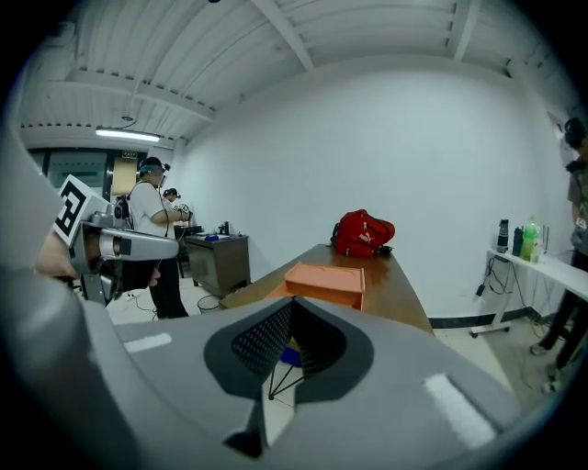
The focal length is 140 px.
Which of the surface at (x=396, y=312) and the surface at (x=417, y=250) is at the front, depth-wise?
The surface at (x=396, y=312).
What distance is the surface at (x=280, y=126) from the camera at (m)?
~1.28 metres.
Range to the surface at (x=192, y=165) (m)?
~2.26 metres.
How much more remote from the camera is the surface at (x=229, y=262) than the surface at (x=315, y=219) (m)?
~0.19 metres.
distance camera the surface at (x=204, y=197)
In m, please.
~2.06 metres.
